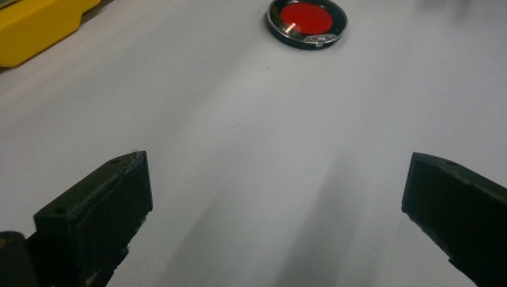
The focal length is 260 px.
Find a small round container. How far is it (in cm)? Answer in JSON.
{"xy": [306, 22], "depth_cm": 19.9}
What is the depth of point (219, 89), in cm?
17.0
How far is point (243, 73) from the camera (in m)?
0.179
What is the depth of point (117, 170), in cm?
7.2
